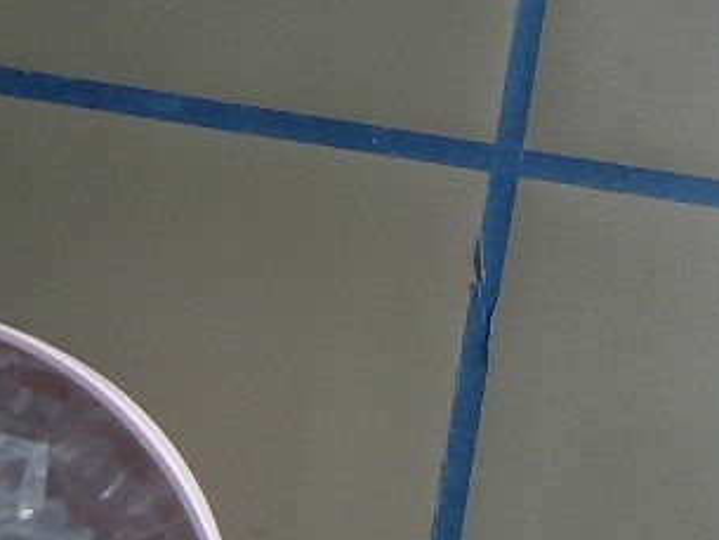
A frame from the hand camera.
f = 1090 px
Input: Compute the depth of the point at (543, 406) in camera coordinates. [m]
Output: 0.384
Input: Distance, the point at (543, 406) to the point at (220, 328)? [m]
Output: 0.116
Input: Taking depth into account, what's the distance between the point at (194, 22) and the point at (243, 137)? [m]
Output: 0.045
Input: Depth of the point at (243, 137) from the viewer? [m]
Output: 0.389
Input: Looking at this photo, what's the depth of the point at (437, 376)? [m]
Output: 0.386
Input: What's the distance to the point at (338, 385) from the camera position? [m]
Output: 0.388
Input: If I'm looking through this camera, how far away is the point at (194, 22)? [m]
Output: 0.390
